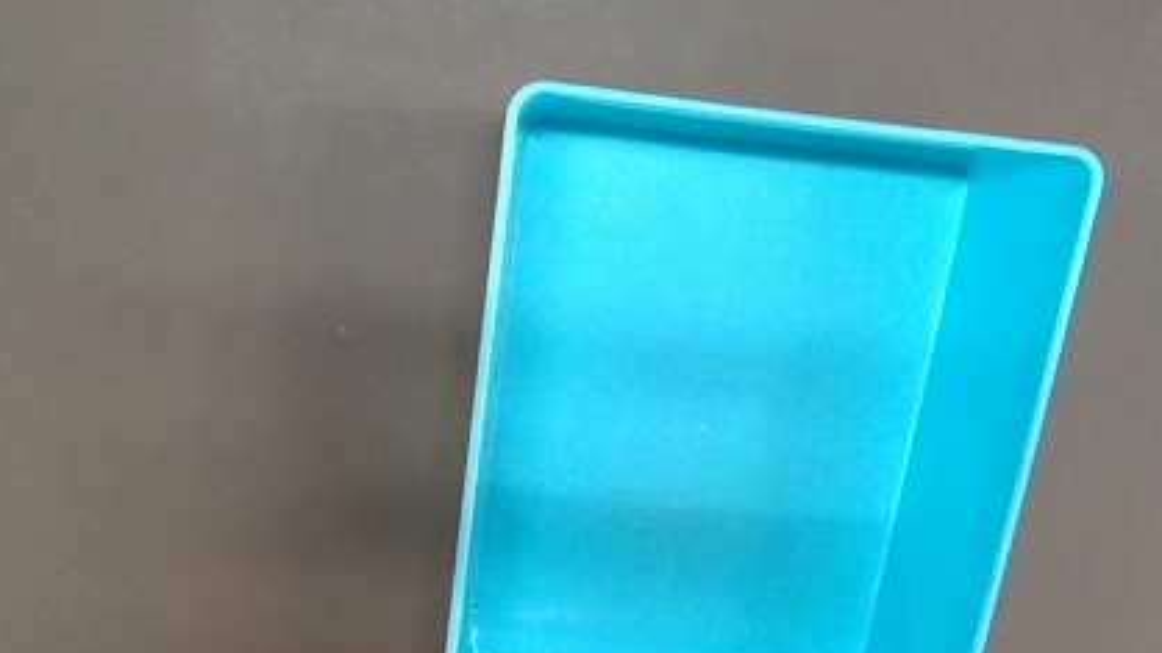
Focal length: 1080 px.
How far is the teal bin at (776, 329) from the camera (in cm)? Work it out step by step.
True span ≈ 26.0 cm
Opposite edges: (470, 431), (1022, 498)
Span in pixels = sqrt((1022 - 470)^2 + (498 - 431)^2) = 556 px
Depth = focal length * true span / span in pixels = 1080 * 26.0 / 556 = 50.5 cm
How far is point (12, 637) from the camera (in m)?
0.598
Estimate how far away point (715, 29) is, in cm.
51.0
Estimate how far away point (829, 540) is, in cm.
57.6
